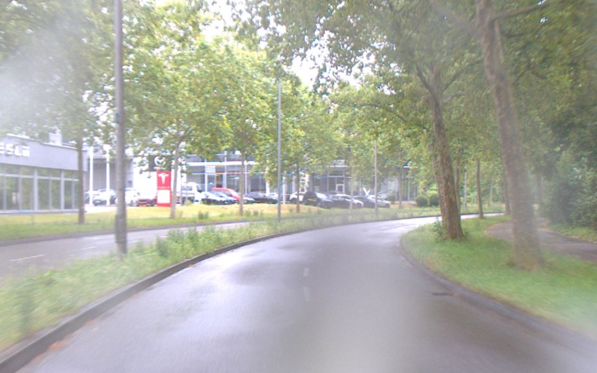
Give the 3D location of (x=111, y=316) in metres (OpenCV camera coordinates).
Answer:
(-2.46, 1.63, 12.28)

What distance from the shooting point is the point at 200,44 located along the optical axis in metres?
59.2

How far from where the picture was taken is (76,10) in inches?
1379

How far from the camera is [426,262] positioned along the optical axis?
24.8 m

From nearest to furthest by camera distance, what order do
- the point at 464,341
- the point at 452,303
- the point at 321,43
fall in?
the point at 464,341
the point at 452,303
the point at 321,43

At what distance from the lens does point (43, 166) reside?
65200 millimetres

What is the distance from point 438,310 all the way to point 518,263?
22.1 feet

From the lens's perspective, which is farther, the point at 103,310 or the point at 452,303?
the point at 452,303

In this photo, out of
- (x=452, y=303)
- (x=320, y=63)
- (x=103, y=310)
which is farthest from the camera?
(x=320, y=63)

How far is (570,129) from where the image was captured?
31.7 meters

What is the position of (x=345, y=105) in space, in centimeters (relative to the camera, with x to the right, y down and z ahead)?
(228, -373, 4647)

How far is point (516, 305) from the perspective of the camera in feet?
47.6

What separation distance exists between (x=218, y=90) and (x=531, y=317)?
49.2 metres

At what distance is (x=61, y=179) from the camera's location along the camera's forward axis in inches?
2702

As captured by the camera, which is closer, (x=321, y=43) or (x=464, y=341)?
(x=464, y=341)

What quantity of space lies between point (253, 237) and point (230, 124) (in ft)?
117

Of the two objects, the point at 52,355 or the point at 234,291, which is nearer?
the point at 52,355

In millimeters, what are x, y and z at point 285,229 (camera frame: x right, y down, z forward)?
(-680, 2152, 49602)

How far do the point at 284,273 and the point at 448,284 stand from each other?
3.85 m

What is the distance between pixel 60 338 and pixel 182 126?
167 ft

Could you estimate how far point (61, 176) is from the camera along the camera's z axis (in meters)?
68.5

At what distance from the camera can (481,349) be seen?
1068 cm

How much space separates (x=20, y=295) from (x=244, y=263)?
1331cm
